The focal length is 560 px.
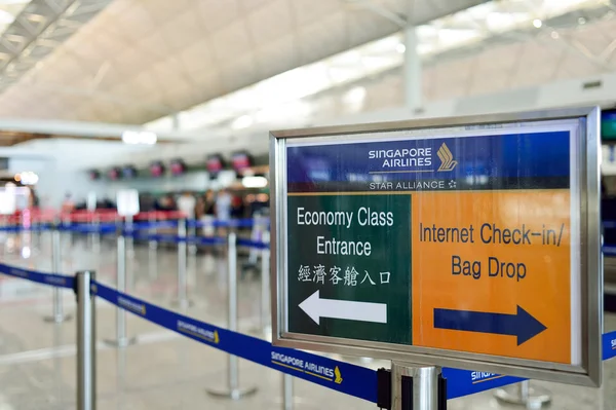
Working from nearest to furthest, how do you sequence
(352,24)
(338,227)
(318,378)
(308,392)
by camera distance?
(338,227) → (318,378) → (308,392) → (352,24)

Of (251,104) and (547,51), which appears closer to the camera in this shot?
(547,51)

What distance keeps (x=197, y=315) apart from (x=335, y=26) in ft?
48.9

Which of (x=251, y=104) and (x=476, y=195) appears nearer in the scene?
(x=476, y=195)

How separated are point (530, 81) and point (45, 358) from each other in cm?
2335

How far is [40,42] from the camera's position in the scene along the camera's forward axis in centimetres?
2011

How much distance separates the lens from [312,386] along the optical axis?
487cm

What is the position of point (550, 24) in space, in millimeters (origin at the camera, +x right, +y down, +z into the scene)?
(8129, -6049, 18688)

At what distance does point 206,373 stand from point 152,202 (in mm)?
21585

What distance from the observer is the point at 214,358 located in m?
5.81

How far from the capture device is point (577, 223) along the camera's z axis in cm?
152

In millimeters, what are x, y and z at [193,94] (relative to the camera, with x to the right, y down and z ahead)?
(-6261, -6065, 30531)

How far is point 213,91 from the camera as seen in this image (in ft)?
98.1

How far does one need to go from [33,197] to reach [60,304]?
24.9 m

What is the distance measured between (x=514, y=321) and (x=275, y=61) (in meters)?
24.5

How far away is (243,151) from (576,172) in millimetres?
17755

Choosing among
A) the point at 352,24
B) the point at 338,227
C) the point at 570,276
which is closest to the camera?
the point at 570,276

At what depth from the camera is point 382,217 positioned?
1.79m

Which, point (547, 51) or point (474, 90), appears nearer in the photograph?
point (547, 51)

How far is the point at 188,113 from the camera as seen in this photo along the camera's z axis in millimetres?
33906

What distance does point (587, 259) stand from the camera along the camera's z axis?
1.50m

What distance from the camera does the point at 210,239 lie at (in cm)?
793

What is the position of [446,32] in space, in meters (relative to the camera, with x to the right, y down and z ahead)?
(5.23, -6.53, 21.12)
